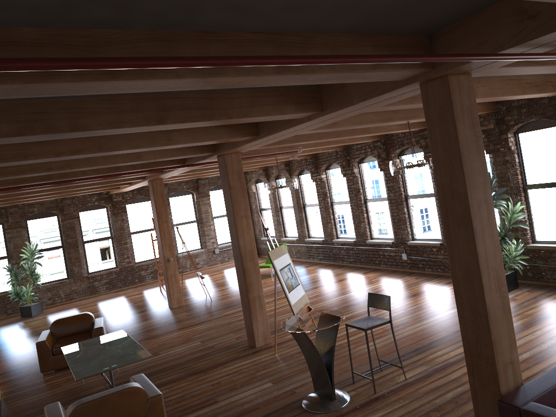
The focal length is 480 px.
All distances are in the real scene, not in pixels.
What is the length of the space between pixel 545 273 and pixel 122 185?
32.1 feet

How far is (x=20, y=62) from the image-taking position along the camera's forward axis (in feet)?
5.64

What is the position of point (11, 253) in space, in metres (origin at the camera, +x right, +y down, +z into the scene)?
(-7.81, 1.98, 14.08)

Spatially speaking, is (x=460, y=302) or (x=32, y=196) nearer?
(x=460, y=302)

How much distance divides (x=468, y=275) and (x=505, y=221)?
526cm

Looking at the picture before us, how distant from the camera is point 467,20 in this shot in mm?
3347

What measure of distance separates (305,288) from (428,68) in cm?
829

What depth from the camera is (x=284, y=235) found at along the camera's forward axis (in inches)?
639

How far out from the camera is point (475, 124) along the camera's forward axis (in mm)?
3818

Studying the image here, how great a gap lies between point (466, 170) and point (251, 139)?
3268mm

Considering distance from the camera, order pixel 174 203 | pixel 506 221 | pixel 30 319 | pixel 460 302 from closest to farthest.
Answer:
pixel 460 302 < pixel 506 221 < pixel 30 319 < pixel 174 203

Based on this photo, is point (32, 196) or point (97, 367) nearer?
point (97, 367)

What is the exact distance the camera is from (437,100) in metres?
3.82

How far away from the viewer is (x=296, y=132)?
6.13 metres

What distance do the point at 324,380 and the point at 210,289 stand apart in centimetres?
806

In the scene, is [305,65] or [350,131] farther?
[350,131]

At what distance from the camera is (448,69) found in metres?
3.54

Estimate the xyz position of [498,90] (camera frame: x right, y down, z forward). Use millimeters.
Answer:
(2896, -1254, 6327)

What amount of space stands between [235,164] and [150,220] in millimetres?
9516

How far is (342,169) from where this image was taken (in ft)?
41.7

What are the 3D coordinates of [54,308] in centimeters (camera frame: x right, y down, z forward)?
(-651, 357, 1402)

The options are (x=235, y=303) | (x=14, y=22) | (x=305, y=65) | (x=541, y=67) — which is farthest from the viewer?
(x=235, y=303)

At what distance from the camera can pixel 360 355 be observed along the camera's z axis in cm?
651
